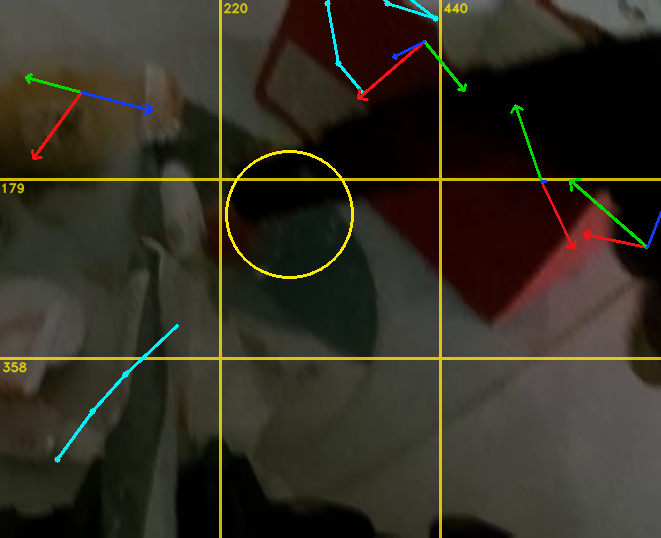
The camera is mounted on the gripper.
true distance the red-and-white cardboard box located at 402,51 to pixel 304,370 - 17.9 cm.
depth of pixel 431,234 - 38.7 cm.
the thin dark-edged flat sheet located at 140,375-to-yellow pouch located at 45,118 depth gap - 14.6 cm.
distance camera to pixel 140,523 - 10.2 cm.
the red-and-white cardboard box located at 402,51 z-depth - 36.6 cm.
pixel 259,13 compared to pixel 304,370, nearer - Pixel 304,370.
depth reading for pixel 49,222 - 28.9 cm.
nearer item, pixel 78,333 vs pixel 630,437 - Pixel 78,333.
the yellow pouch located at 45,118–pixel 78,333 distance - 9.5 cm.
